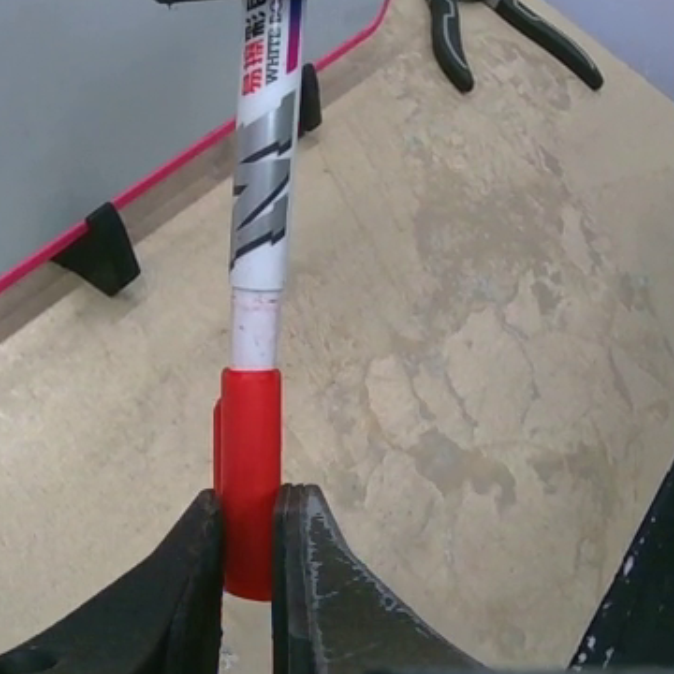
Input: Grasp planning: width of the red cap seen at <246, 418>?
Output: Approx. 11 millimetres
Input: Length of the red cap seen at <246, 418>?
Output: Approx. 39 millimetres
